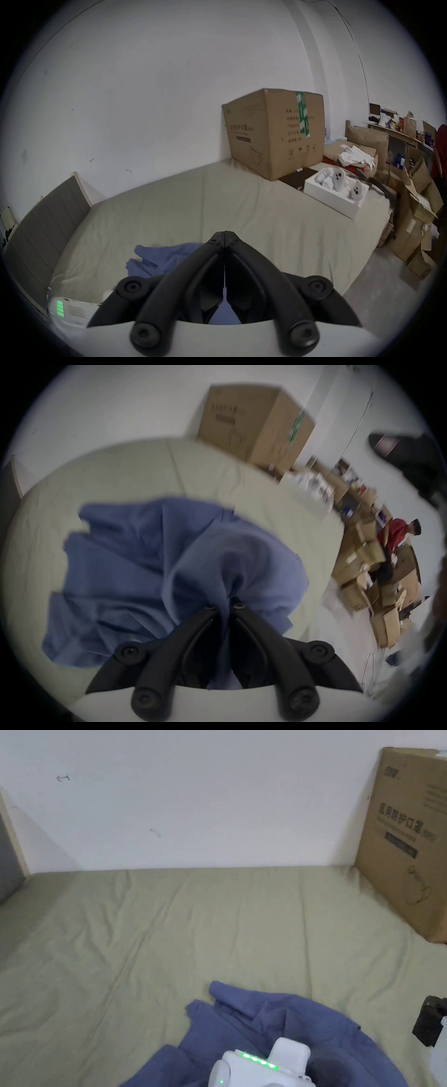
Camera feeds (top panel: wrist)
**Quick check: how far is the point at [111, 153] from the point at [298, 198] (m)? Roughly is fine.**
around 1.33 m

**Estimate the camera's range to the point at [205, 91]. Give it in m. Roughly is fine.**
around 0.93 m

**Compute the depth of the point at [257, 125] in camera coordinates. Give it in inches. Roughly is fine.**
around 26 in

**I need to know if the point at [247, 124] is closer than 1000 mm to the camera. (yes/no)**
yes

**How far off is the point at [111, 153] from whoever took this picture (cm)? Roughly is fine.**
around 83 cm

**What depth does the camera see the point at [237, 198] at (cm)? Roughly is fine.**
around 61 cm

